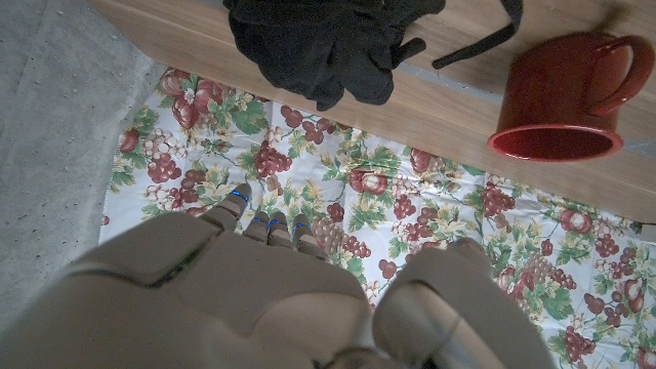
distance from camera to the spot at pixel (88,226) (centimeters)	45.7
est. distance the spot at pixel (395,262) to the spot at pixel (53,68) (centimeters)	71.2
the spot at pixel (535,281) observed depth (centimeters)	59.4
